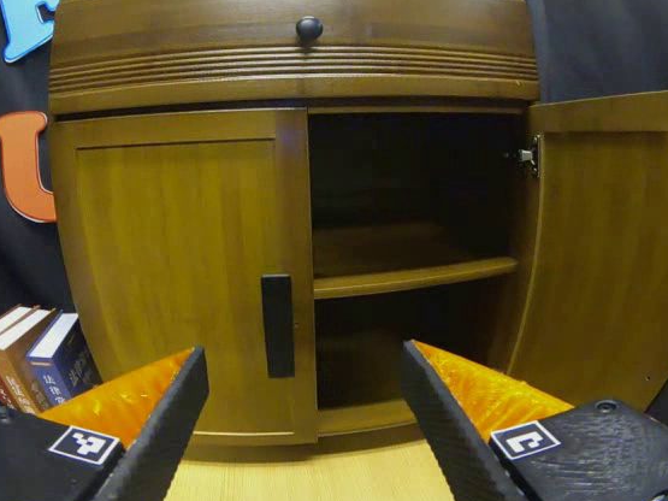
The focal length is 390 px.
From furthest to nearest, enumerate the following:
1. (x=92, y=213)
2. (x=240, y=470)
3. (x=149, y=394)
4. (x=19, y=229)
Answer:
(x=19, y=229)
(x=240, y=470)
(x=92, y=213)
(x=149, y=394)

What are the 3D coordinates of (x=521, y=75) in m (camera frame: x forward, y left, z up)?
(0.356, -0.219, 0.213)

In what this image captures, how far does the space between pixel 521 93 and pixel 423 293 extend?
0.546 meters

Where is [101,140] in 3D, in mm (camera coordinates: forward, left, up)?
(308, 225, 112)

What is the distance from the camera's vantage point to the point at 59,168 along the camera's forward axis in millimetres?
307

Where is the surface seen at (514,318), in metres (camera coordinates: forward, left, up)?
(0.461, -0.235, -0.109)

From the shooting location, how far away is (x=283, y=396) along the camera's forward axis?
454mm

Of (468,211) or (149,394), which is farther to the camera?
(468,211)

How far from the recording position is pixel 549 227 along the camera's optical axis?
387 millimetres

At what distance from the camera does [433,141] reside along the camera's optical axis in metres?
0.658

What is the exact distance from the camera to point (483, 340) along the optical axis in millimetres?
548

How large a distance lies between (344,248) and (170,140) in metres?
0.300

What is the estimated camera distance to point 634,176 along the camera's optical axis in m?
0.257

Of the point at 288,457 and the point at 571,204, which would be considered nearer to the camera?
the point at 571,204

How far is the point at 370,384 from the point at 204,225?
1.425 ft

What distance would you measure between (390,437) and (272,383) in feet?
0.944

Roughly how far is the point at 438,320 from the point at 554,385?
35.1cm

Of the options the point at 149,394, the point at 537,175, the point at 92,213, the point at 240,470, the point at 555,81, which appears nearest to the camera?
the point at 149,394

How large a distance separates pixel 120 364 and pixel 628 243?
0.558 meters

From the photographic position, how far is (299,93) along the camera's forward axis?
0.331 m

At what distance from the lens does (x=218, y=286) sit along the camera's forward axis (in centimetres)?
38.5

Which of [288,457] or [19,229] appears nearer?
[288,457]

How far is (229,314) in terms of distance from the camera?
399mm
